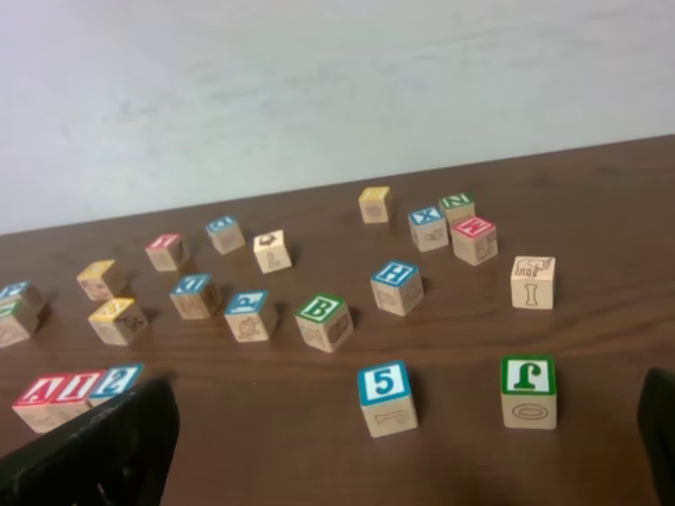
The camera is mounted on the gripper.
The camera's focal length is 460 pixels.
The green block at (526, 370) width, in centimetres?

Approx. 3.0 centimetres

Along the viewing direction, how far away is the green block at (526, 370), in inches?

Approx. 10.4 inches

